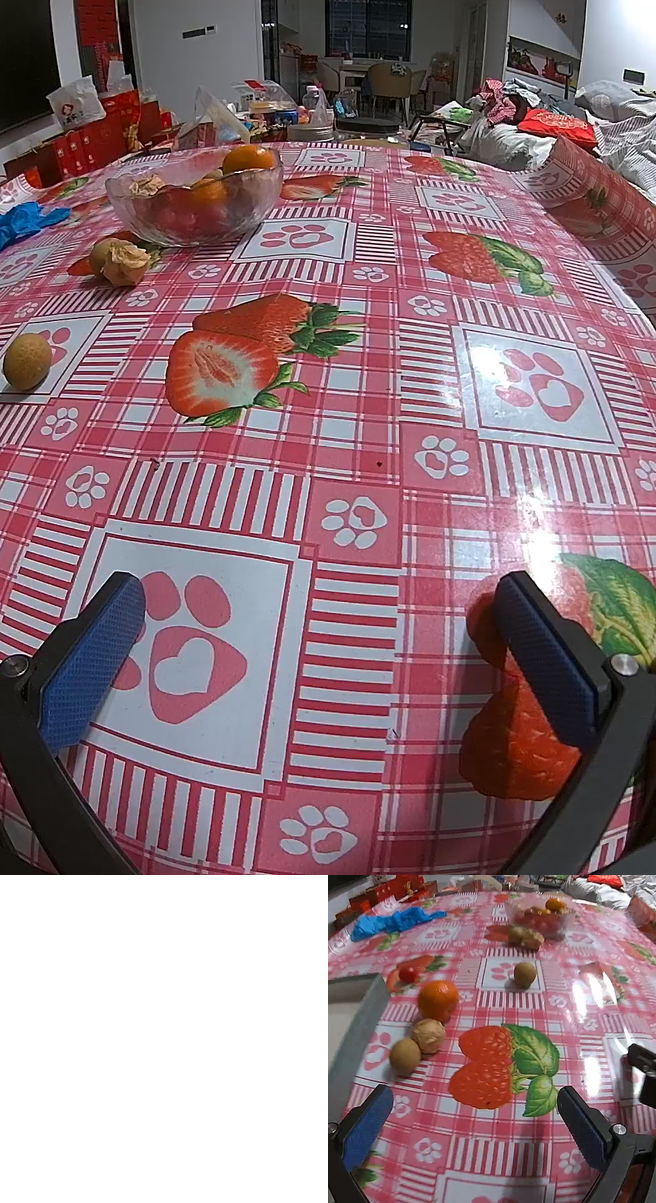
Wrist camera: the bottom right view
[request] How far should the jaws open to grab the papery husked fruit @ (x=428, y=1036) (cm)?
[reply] The papery husked fruit @ (x=428, y=1036): about 2.6 centimetres.
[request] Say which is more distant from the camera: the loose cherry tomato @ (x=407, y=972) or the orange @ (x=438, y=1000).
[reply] The loose cherry tomato is deeper.
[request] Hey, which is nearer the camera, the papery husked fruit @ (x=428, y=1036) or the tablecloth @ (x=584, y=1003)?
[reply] The papery husked fruit, by the look of it.
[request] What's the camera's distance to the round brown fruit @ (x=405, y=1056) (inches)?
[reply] Maybe 5.5 inches.
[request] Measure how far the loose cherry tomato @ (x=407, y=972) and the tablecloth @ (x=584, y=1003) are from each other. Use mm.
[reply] ~206 millimetres
